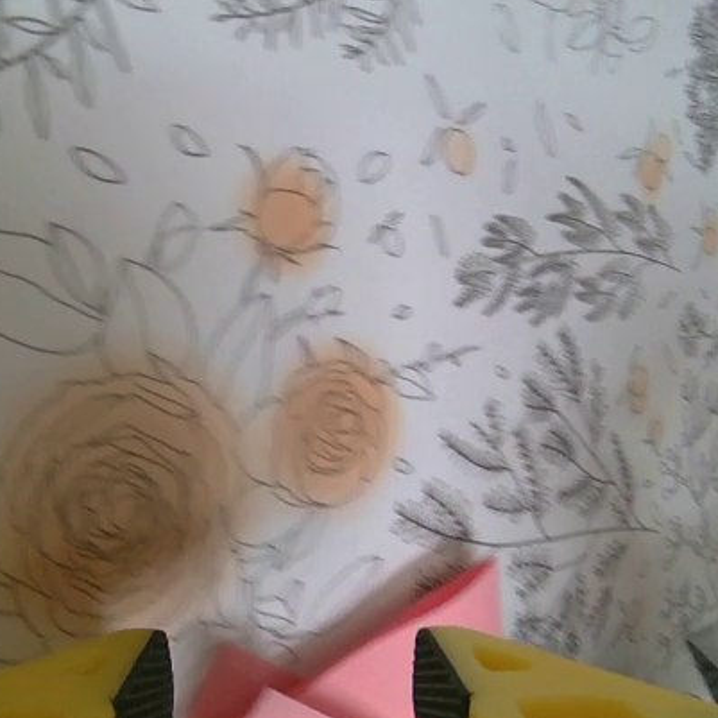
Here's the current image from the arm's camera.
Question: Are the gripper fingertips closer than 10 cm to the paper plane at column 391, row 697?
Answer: yes

